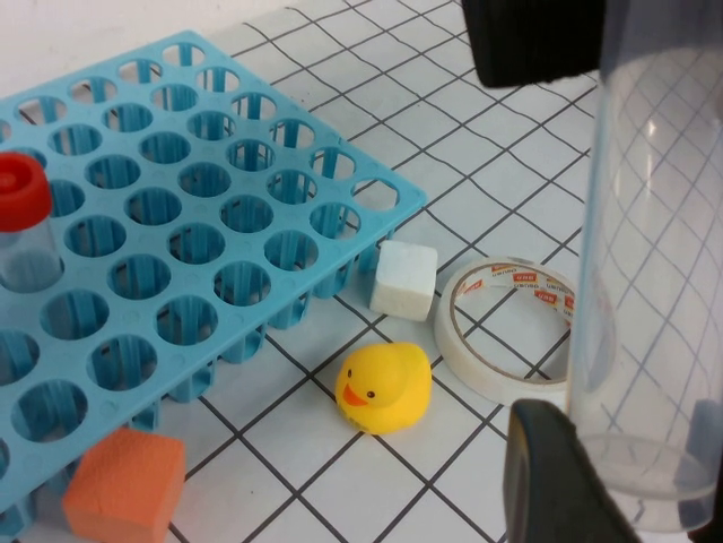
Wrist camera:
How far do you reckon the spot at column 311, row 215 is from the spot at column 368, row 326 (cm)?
7.1
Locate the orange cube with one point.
column 122, row 487
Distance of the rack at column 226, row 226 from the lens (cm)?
32.2
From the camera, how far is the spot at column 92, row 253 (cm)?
33.0
